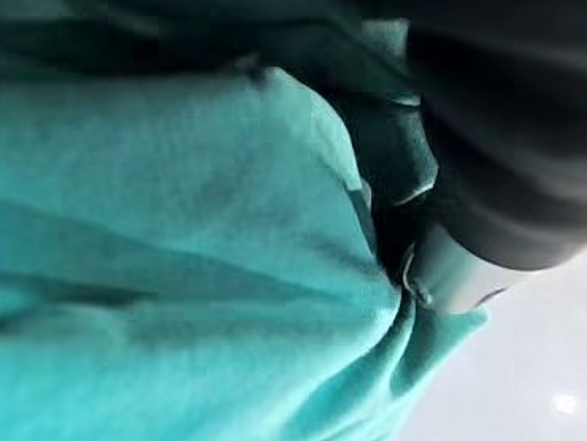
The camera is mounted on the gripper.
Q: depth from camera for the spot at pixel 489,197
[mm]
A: 64
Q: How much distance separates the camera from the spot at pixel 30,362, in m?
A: 0.072
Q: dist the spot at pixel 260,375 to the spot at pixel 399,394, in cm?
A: 3.2
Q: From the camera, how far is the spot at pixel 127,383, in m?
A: 0.073
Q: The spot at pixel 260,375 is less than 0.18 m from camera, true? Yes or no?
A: yes
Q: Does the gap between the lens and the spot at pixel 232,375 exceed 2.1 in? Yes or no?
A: yes
